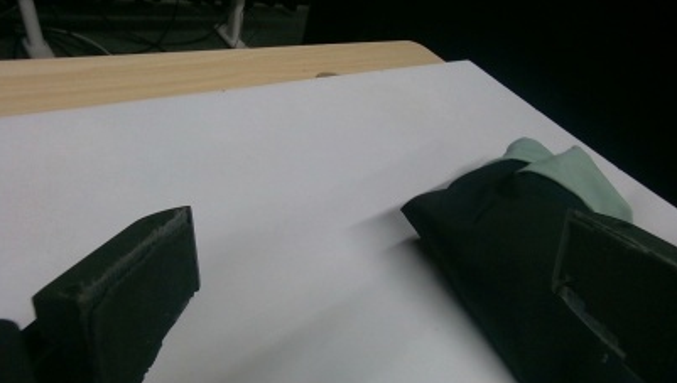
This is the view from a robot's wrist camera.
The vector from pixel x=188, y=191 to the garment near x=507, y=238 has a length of 19.3 cm.
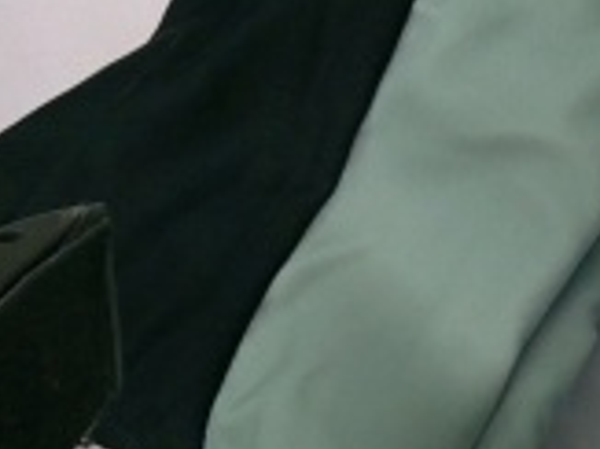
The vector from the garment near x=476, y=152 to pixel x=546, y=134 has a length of 1.3 cm.
